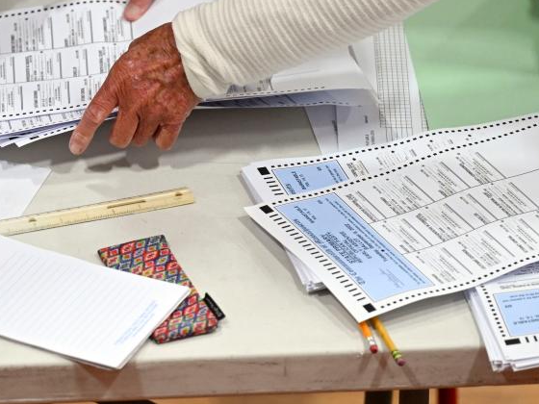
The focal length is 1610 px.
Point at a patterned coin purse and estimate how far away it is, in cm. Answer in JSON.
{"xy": [169, 272], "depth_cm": 143.2}
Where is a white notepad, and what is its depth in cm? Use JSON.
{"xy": [48, 300], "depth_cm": 140.4}
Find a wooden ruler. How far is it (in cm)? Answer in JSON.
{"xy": [35, 221], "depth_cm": 149.9}
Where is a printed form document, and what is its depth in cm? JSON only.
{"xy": [46, 58], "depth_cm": 165.9}
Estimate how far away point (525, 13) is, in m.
1.778
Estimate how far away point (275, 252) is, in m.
1.463
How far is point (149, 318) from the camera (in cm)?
137.9
